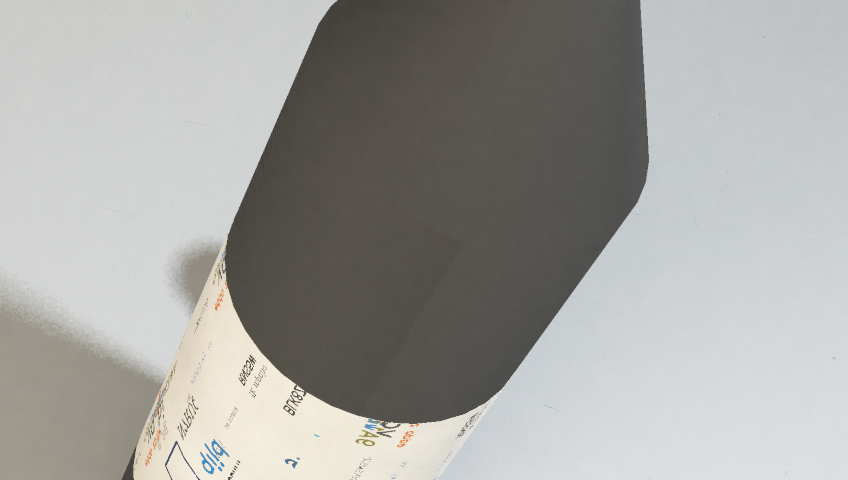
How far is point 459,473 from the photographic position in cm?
62.4

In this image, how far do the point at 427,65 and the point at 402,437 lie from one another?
0.118 meters

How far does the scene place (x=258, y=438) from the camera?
0.455 metres

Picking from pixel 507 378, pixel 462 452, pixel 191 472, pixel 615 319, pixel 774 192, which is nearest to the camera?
pixel 507 378

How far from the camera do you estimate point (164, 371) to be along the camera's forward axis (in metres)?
0.606

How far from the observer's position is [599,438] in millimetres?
657

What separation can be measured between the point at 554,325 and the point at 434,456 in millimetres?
229

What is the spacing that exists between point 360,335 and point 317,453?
2.13 inches

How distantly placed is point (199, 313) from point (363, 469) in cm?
6.4

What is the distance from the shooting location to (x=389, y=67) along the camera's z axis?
373 millimetres

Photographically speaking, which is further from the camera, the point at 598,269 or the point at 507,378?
the point at 598,269

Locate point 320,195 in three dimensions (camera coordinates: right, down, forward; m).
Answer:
(-0.024, -0.010, 0.390)

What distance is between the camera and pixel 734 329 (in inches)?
28.26

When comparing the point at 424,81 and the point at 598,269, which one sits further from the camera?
the point at 598,269

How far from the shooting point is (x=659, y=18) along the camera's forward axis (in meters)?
0.827

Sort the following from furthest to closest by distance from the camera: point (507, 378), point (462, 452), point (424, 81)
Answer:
point (462, 452)
point (507, 378)
point (424, 81)

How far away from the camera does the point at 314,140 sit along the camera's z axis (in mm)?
387

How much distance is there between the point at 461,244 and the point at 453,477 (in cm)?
26.0

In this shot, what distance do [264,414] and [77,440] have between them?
0.503 feet

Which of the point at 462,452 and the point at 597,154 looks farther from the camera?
the point at 462,452

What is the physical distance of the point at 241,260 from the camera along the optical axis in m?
0.433

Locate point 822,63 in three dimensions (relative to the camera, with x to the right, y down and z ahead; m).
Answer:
(0.203, -0.090, 0.851)

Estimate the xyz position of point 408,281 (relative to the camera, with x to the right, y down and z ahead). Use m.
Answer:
(-0.004, 0.010, 0.390)
